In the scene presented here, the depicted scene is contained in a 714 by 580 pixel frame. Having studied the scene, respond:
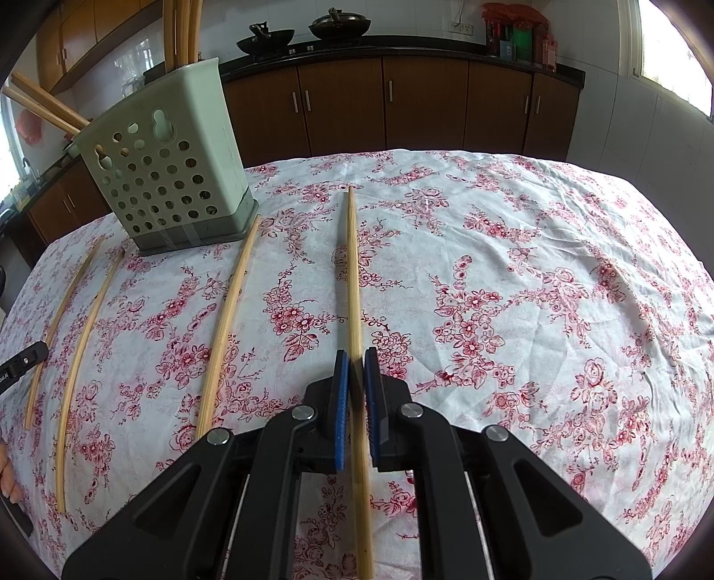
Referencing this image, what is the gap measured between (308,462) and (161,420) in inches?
4.22

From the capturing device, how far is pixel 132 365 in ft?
0.436

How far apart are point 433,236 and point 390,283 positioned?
57 millimetres

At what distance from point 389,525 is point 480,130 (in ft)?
5.067

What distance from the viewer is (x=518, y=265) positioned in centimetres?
16.7

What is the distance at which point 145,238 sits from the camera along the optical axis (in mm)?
197

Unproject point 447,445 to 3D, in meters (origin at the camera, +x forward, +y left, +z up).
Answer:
(0.063, -0.024, -0.042)

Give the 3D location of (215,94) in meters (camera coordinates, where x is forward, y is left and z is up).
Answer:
(0.139, 0.099, 0.138)

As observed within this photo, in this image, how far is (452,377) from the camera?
4.79 inches

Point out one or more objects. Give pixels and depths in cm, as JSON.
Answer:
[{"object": "pale green perforated holder", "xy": [169, 178], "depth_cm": 15.6}, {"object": "chopstick", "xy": [353, 267], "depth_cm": 17.0}]

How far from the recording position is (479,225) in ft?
0.650

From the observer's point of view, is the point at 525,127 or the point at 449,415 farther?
the point at 525,127

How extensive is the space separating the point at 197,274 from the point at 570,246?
29.8 centimetres

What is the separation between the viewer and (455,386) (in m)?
0.119

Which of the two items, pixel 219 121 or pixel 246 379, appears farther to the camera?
pixel 219 121

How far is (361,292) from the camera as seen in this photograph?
16.1 centimetres

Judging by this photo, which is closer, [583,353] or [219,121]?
[583,353]

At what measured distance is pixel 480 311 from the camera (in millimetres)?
145
